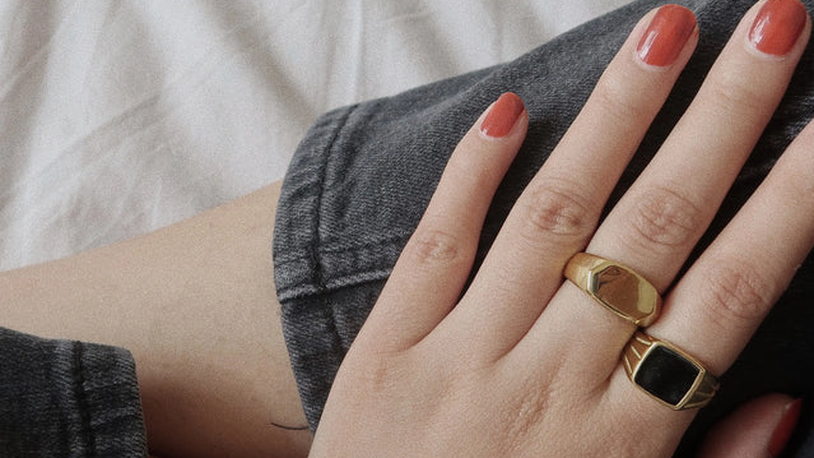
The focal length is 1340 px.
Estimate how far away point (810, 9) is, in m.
0.268
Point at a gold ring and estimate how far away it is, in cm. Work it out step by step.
Pixel: (615, 287)
Edges: (568, 260), (657, 313)
Size in pixels = sqrt((657 - 568)^2 + (313 - 260)^2) = 104 px
True size ≈ 2.1 cm
Depth = focal length * true size / size in pixels = 1340 * 2.1 / 104 = 27.1 cm
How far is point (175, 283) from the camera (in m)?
0.326
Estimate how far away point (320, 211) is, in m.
0.306
